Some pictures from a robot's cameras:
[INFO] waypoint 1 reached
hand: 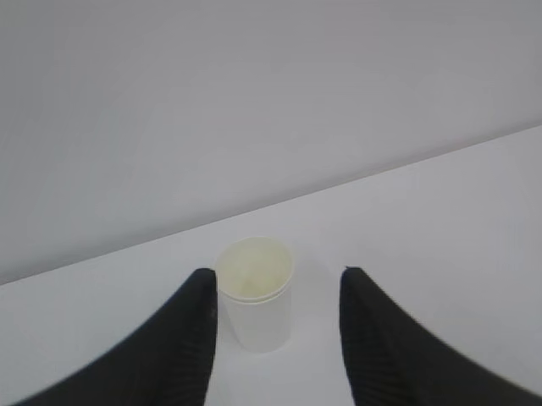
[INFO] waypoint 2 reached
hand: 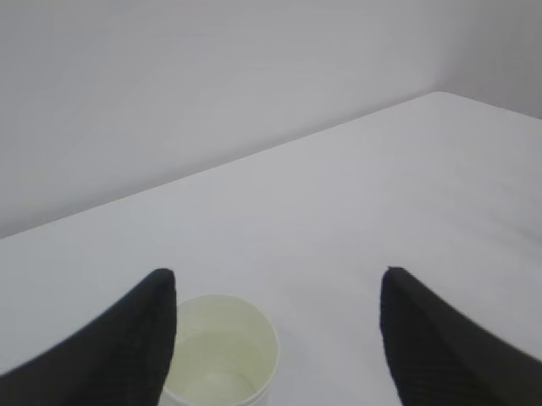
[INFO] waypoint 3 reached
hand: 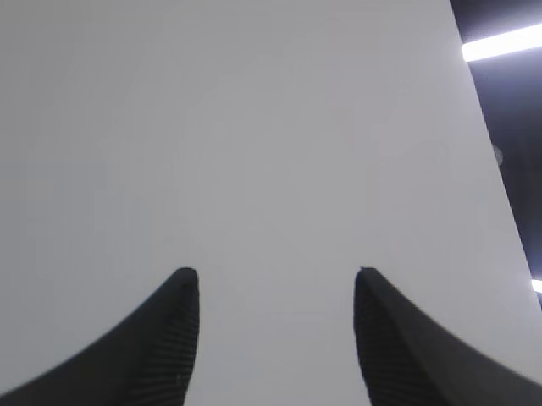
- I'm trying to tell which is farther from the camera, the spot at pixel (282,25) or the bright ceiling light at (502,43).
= bright ceiling light at (502,43)
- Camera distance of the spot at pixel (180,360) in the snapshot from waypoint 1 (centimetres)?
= 8.2
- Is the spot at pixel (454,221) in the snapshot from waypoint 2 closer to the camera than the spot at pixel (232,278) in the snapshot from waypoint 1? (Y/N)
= N.
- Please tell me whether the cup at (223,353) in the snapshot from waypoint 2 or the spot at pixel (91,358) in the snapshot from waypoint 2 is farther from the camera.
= cup at (223,353) in the snapshot from waypoint 2
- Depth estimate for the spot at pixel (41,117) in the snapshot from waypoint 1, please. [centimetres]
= 40.6
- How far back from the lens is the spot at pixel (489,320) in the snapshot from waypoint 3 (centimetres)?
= 75.3
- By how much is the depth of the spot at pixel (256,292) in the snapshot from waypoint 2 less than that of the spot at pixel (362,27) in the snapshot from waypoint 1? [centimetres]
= 9.1
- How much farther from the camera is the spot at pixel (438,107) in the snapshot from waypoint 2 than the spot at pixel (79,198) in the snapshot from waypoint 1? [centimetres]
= 30.7
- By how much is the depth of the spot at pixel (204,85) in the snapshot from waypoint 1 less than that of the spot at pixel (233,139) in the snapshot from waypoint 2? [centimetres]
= 14.1
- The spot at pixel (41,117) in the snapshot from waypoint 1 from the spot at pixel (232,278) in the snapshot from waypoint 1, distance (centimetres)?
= 24.4
